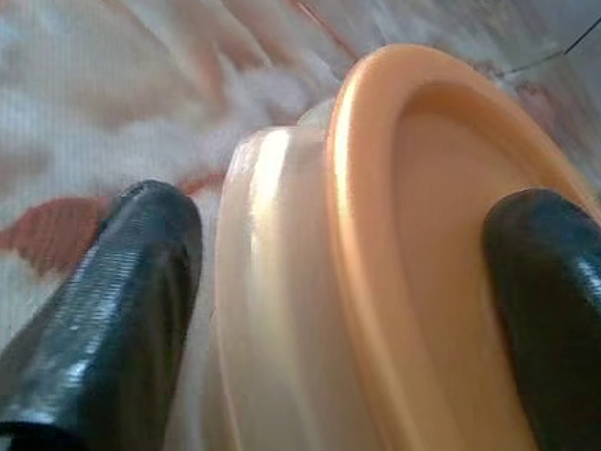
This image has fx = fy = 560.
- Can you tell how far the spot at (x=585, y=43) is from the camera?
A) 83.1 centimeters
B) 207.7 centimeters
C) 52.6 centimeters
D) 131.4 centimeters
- A
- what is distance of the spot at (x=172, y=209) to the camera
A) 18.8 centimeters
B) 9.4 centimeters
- B
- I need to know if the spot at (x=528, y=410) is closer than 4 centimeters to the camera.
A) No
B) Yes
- A
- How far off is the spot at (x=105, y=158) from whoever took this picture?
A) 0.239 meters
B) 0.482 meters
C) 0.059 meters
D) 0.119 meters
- D
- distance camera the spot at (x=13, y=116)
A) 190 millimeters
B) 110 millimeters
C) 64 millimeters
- B
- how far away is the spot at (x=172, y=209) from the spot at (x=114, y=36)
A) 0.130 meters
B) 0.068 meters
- B
